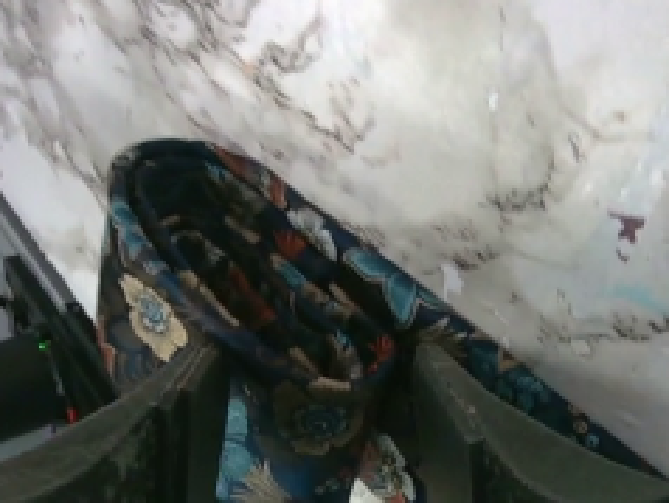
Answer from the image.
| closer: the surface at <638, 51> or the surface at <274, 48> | The surface at <638, 51> |
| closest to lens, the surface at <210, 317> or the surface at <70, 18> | The surface at <210, 317> |
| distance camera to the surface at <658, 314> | 12 cm |
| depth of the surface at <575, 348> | 13 cm |
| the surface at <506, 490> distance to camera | 7 cm |
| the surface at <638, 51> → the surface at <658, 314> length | 5 cm |
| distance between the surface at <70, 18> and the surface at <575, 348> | 27 cm |
